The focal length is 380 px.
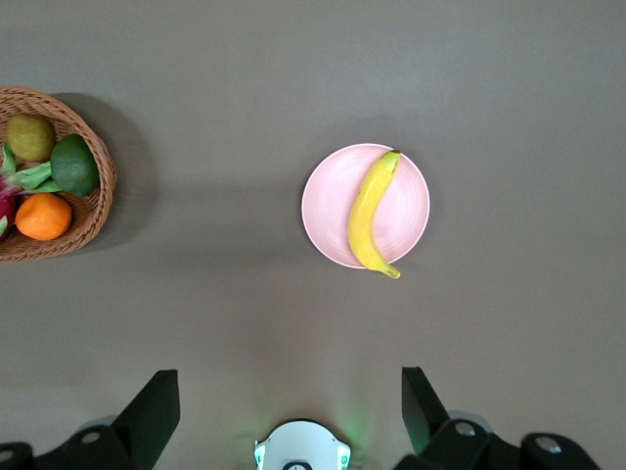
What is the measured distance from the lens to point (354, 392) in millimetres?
717

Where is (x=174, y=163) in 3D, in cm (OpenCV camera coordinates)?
(-22.6, -11.8, 60.6)

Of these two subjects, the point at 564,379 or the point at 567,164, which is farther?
the point at 564,379

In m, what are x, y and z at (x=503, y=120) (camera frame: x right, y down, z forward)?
(0.286, -0.176, 0.573)

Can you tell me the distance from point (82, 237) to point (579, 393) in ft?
2.99

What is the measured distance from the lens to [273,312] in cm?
67.5

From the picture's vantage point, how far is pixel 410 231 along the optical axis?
0.62 meters

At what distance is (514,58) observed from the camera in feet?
1.80

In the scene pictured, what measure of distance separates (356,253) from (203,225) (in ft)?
0.85

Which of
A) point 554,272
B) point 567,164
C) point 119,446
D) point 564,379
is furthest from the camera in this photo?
point 564,379

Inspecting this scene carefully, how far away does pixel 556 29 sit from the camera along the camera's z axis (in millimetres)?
537

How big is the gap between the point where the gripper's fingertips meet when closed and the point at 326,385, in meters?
0.59

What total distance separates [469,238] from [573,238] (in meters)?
0.17

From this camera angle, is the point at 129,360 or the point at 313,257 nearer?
the point at 313,257

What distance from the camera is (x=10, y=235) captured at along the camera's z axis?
0.61m

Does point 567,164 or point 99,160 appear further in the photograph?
point 567,164

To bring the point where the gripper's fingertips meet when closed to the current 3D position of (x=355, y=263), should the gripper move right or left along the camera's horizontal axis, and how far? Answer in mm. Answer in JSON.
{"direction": "right", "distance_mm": 77}

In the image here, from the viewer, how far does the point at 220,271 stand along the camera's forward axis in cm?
65.6

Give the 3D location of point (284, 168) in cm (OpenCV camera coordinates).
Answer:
(-5.0, -10.8, 60.4)

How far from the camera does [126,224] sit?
0.64 metres

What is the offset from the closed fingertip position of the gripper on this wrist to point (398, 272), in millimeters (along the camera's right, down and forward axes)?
(143, -2, 440)

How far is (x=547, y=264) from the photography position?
0.64m

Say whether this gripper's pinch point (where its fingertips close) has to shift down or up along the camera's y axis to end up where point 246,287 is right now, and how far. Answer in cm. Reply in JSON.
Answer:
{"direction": "down", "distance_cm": 2.9}

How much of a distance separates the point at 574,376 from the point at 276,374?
554 millimetres

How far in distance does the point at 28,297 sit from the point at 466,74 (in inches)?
32.76

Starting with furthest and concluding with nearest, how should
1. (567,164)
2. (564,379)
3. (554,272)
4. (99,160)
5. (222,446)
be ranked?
(222,446) → (564,379) → (554,272) → (567,164) → (99,160)

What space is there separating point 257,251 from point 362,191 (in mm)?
204
